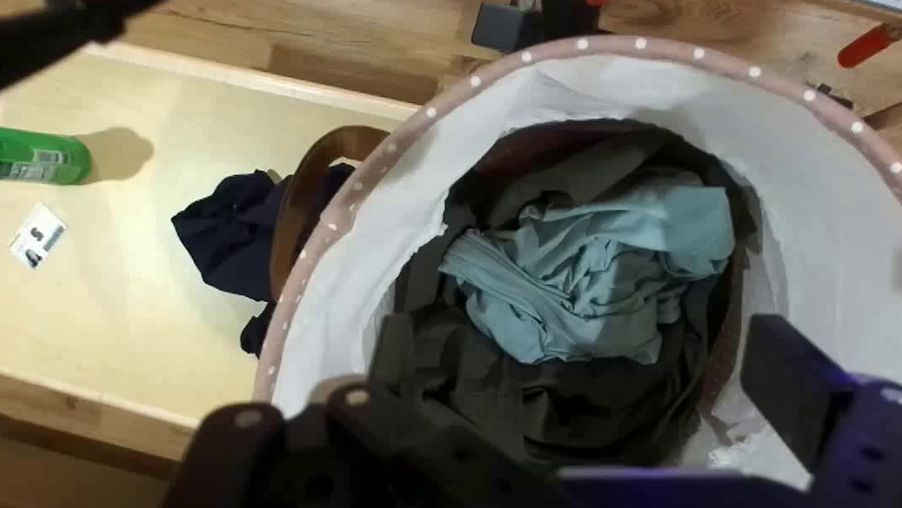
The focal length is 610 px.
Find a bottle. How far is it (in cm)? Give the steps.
Location: (21, 155)
Edges: (9, 180), (11, 128)
Apparent size = √((11 - 9)² + (180 - 128)²) = 52 px
Actual size ≈ 6.0 cm
Depth = focal length × actual size / apparent size = 610 × 6.0 / 52 = 70.4 cm
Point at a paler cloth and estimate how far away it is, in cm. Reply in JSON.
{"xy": [590, 281], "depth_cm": 56.9}
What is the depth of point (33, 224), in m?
0.857
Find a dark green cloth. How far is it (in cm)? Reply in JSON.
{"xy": [597, 399], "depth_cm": 57.1}
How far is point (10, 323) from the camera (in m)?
0.882
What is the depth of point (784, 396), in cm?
14.0
